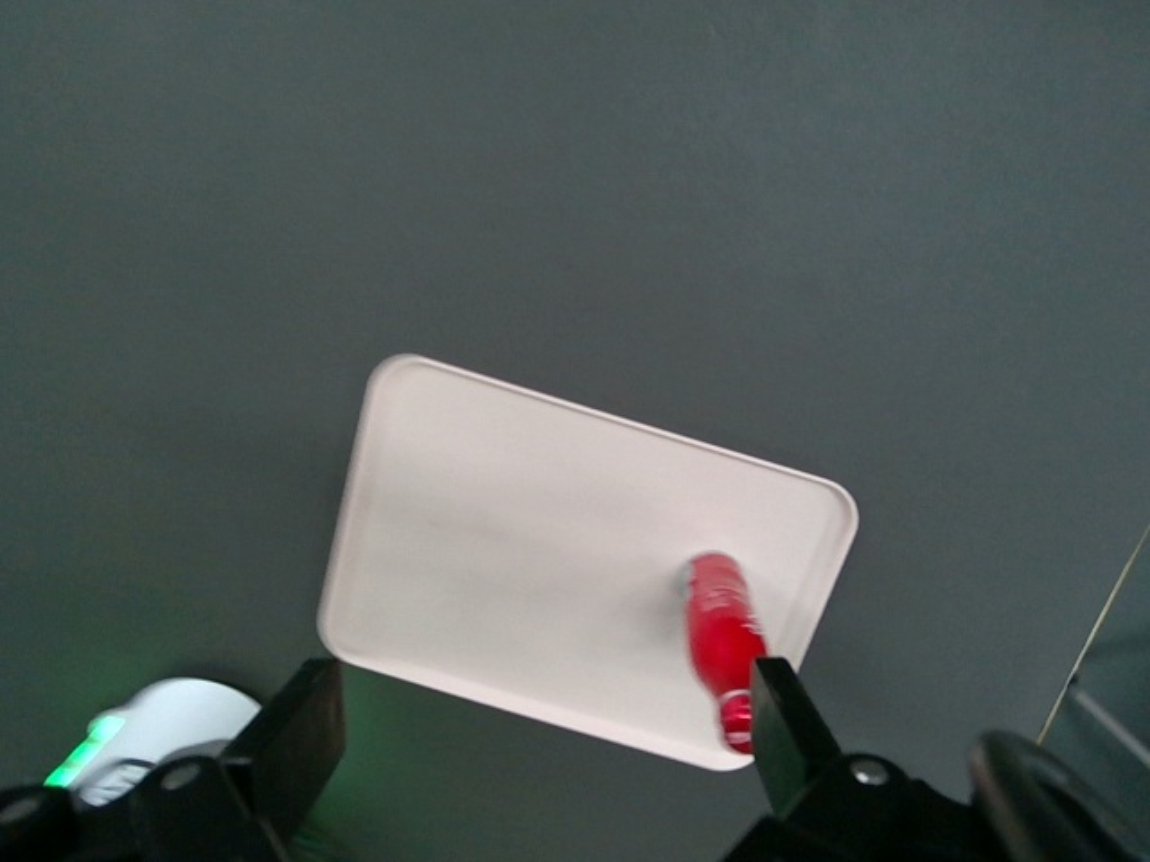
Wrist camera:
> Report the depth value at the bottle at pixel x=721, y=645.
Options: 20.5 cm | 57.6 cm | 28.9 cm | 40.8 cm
40.8 cm
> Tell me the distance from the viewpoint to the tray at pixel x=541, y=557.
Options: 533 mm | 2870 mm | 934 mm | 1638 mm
533 mm
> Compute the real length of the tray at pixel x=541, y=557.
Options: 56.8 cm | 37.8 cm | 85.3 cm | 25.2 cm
37.8 cm
